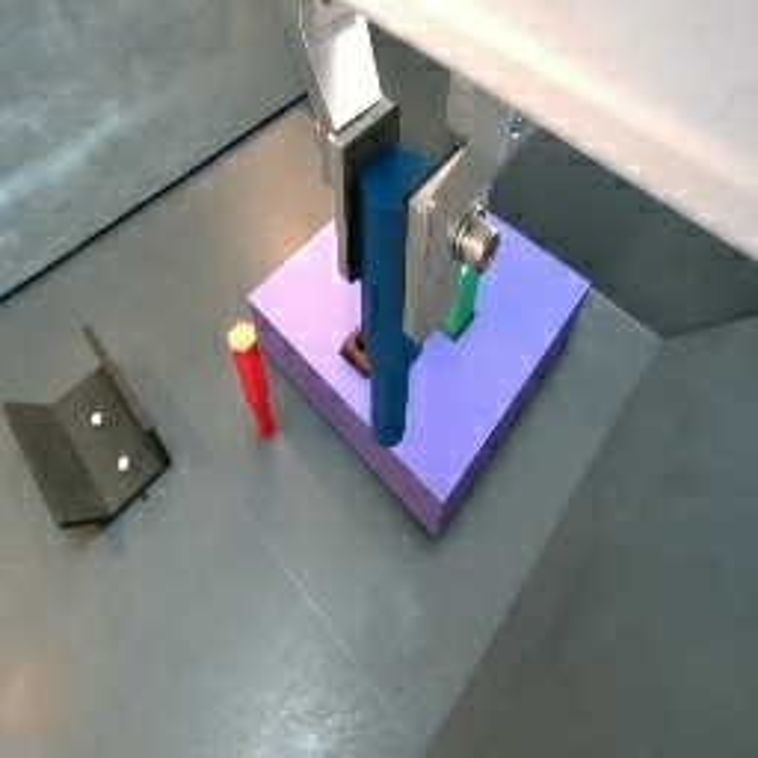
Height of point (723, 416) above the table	7.4 centimetres.
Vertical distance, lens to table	36.6 centimetres.
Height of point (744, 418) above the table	8.4 centimetres.
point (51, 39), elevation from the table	12.0 centimetres.
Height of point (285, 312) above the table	5.4 centimetres.
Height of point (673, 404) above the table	3.9 centimetres.
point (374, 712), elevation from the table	0.0 centimetres.
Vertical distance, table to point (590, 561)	4.1 centimetres.
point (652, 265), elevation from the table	4.6 centimetres.
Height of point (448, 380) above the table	5.4 centimetres.
